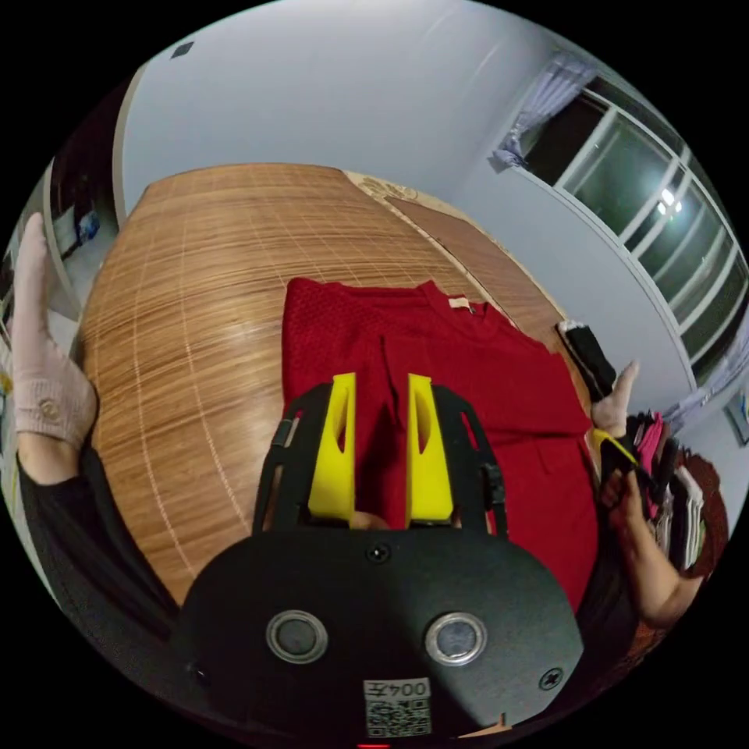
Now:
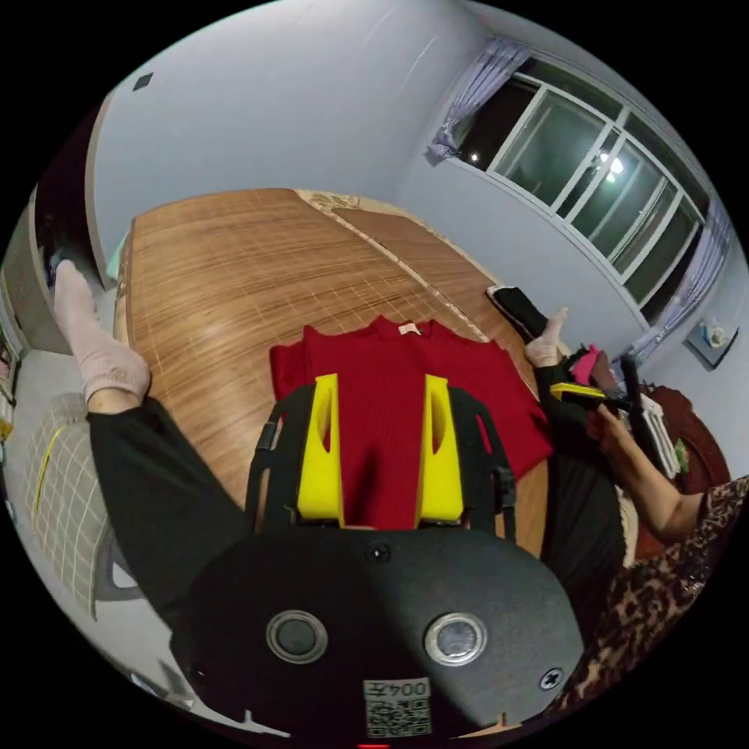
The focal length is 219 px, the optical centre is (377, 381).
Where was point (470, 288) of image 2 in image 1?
[540, 319]
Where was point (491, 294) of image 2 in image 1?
[562, 332]
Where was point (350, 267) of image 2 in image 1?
[404, 270]
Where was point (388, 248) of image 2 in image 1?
[451, 253]
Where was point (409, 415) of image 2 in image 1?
hidden
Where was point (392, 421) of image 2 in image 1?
hidden
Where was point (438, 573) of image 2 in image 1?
on the gripper
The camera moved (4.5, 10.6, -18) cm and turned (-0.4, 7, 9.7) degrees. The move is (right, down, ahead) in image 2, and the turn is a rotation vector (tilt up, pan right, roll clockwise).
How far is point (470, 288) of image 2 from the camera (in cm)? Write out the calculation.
Match in image 1: (540, 319)
Lens distortion: too large to triangulate
Estimated depth ≈ 91.1 cm
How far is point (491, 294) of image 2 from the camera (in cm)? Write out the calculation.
Match in image 1: (562, 332)
Lens distortion: too large to triangulate
Estimated depth ≈ 91.6 cm
